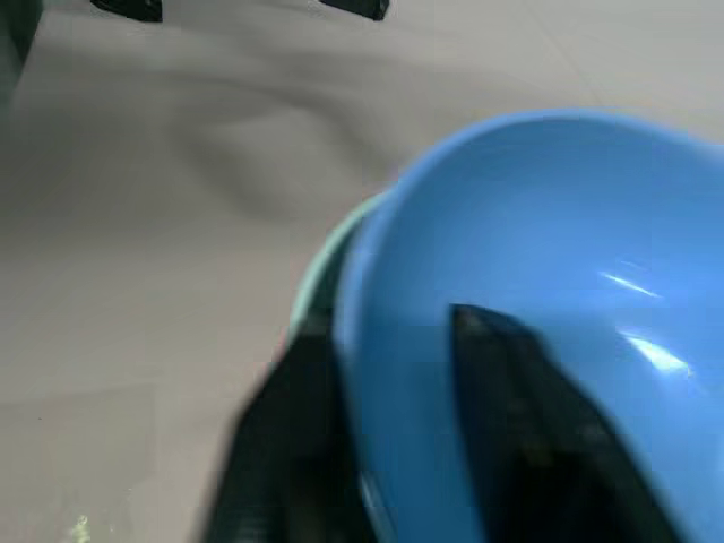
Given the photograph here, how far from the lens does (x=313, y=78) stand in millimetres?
273

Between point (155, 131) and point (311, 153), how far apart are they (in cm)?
8.0

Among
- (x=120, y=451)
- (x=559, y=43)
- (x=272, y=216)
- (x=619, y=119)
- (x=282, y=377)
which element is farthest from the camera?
(x=559, y=43)

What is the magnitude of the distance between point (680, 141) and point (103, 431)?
0.659 ft

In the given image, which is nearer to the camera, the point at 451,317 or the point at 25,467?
the point at 451,317

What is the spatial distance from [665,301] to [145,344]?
18.2 centimetres

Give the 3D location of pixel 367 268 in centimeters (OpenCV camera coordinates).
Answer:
(0.2, 0.0, 8.1)

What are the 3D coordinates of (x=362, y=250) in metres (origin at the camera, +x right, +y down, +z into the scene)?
(0.001, -0.004, 0.081)

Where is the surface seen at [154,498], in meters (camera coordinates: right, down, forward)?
(-0.066, 0.075, 0.146)

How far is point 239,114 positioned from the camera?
24.5 centimetres

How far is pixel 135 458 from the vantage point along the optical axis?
15.0cm

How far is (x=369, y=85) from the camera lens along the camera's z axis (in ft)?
0.92

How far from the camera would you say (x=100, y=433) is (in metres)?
0.15

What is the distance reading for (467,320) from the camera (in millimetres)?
82

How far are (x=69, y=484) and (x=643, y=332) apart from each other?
0.19 m

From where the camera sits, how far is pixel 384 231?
8.1cm

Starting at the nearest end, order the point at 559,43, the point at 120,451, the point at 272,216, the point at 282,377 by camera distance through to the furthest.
the point at 282,377 < the point at 120,451 < the point at 272,216 < the point at 559,43

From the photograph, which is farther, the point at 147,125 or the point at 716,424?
the point at 147,125

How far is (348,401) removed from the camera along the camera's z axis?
69 millimetres

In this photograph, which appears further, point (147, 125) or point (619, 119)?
point (147, 125)

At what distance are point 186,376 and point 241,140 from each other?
0.13 m

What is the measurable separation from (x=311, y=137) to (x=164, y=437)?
166 millimetres

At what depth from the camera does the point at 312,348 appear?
7.3 centimetres
